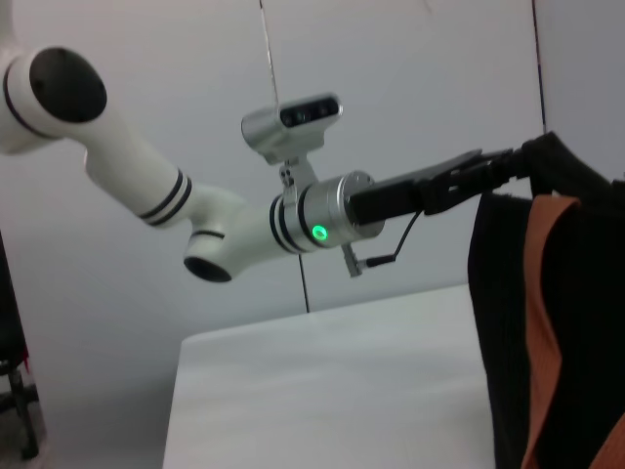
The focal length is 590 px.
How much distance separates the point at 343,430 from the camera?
50.2cm

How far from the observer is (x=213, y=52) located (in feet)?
2.696

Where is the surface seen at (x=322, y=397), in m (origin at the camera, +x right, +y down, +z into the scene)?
(0.003, 0.156, 0.573)

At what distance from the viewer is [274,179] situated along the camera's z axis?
2.823ft

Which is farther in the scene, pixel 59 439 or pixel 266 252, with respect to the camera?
pixel 59 439

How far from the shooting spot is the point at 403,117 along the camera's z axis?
88.9 cm

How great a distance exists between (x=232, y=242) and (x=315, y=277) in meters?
0.344

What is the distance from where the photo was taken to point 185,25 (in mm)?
810

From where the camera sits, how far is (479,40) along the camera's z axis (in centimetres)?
89.7

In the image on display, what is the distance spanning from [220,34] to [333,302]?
0.419 m

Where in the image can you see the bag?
(576, 294)

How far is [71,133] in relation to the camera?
48.3cm

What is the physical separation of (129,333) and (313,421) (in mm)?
418

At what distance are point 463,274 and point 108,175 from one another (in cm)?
60.6

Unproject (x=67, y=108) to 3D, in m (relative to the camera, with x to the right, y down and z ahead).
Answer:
(-0.198, -0.100, 0.470)

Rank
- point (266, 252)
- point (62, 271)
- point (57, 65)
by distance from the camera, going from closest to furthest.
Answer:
point (57, 65)
point (266, 252)
point (62, 271)

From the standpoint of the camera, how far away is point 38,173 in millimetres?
797

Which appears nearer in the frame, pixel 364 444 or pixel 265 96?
pixel 364 444
